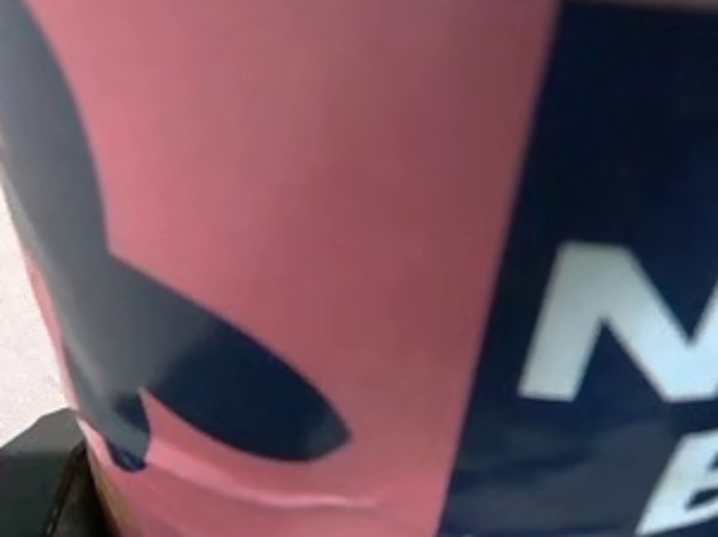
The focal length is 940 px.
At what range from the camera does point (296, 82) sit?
4.4cm

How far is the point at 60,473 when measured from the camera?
2.74 inches

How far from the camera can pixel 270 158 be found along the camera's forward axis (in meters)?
0.047

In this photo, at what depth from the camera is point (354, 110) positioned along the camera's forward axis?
0.144 feet

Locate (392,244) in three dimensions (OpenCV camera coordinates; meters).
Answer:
(0.002, -0.001, 0.048)

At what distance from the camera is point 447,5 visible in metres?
0.040

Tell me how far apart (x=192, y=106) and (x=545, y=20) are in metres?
0.018

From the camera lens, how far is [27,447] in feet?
0.239

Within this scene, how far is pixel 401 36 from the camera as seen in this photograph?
4.1 centimetres

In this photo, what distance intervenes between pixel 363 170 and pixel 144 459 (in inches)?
0.99

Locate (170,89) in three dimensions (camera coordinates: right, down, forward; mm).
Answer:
(-9, -9, 48)

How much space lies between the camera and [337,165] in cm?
4.6

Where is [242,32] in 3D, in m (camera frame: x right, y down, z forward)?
(-0.005, -0.011, 0.044)

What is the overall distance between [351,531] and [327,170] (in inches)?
0.86

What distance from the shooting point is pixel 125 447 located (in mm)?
59

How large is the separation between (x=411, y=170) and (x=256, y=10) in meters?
0.010

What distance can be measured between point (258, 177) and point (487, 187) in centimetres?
1.2
